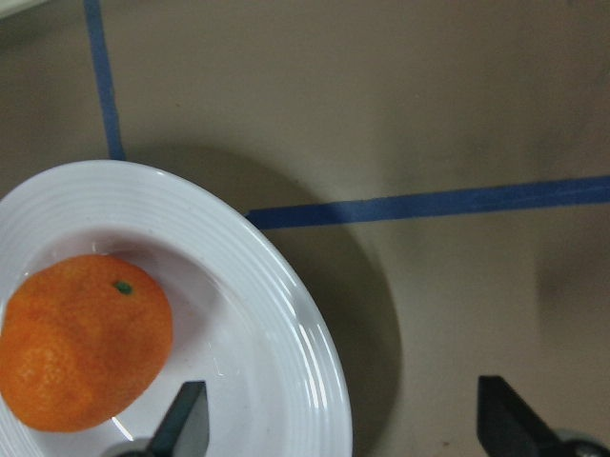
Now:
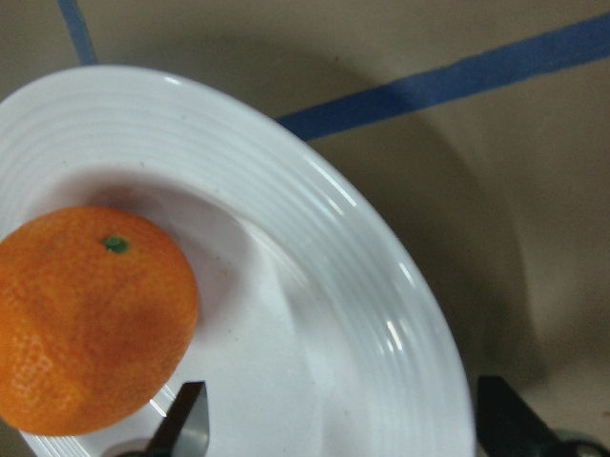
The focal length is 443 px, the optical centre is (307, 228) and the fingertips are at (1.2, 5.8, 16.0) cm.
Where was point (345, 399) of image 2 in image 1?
[268, 420]
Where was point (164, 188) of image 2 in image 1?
[163, 250]
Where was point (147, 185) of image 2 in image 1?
[151, 245]
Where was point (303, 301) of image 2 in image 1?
[248, 343]
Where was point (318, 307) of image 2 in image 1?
[258, 349]
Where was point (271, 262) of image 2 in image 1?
[229, 311]
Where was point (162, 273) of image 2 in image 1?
[156, 312]
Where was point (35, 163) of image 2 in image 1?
[63, 215]
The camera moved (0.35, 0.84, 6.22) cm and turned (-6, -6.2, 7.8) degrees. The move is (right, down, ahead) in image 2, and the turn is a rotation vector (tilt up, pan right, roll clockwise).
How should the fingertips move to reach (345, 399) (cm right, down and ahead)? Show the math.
In image 1: (268, 420)
Lens distortion: small
Corrected for the turn = (268, 420) rotated by (6, 6.2, -7.8) degrees = (339, 367)
Shift in y = 367 - 399 = -32 px
Pixels from centre = 367 - 228 = 139 px
Depth = (focal length · move down - pixels from centre · move ahead) / shift = (443 · 0.84 - 139 · 6.22) / (-32) = (372.12 - 864.58) / (-32) = -492.46 / (-32) = 15.4 cm
Right of the camera = (x - centre x) · depth / focal length = (345 - 307) · 15.4 / 443 = 1.3 cm
Down from the camera = (y - centre y) · depth / focal length = (399 - 228) · 15.4 / 443 = 5.9 cm
From the fingertips = (right, down, depth) - fingertips = (1.3, 5.9, 15.4) - (1.2, 5.8, 16.0) = (0.1, 0.1, -0.6) cm
Is that point where the fingertips would close? yes
